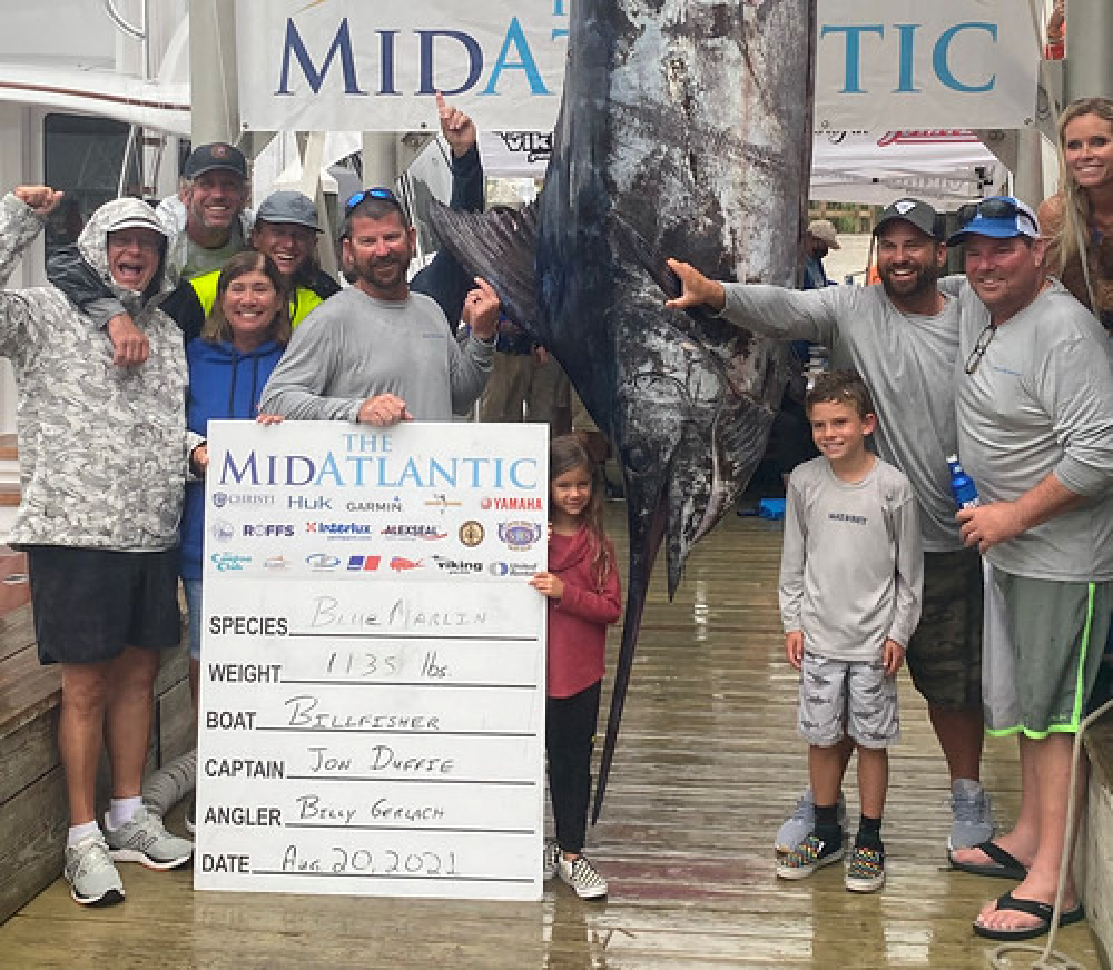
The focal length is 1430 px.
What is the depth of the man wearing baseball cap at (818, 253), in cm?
695.5
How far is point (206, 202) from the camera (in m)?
3.283
